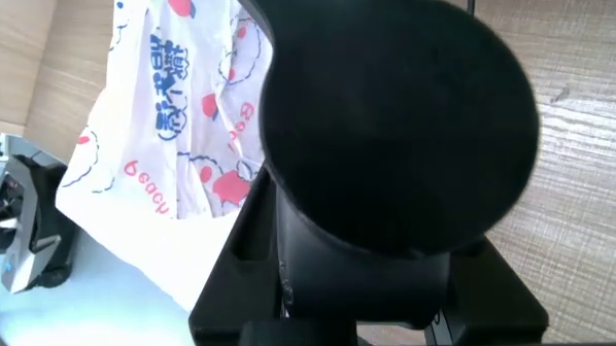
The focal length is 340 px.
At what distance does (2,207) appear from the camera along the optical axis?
157.6cm

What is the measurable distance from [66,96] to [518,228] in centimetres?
62.9

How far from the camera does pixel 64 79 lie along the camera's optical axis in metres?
0.543

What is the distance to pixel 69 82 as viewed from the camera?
534mm

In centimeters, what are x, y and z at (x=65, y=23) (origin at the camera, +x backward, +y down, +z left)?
(-56.4, -25.0, 40.5)

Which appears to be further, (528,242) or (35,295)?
(35,295)

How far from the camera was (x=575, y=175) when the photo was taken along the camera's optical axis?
0.205m

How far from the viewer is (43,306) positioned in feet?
5.724

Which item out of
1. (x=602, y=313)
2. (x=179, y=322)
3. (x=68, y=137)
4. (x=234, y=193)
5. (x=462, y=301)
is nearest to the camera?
(x=462, y=301)

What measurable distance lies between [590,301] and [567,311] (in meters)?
0.014

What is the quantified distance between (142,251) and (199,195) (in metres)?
0.083

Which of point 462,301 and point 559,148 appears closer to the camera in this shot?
point 462,301

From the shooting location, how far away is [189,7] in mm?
334

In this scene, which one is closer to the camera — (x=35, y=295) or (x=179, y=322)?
(x=179, y=322)

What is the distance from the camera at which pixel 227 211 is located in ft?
1.113

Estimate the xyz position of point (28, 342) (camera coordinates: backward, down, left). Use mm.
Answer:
(-1788, 898, 1480)

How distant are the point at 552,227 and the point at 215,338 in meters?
0.222

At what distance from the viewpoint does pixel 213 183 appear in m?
0.353

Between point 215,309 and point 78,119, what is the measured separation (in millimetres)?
555

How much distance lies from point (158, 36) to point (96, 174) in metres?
0.142

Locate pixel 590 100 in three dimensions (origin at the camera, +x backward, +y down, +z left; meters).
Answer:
(-0.206, -0.045, -0.176)

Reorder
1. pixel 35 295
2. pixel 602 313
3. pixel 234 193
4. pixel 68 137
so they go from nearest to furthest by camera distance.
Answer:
pixel 602 313 → pixel 234 193 → pixel 68 137 → pixel 35 295

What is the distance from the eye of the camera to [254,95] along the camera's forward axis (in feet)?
1.103
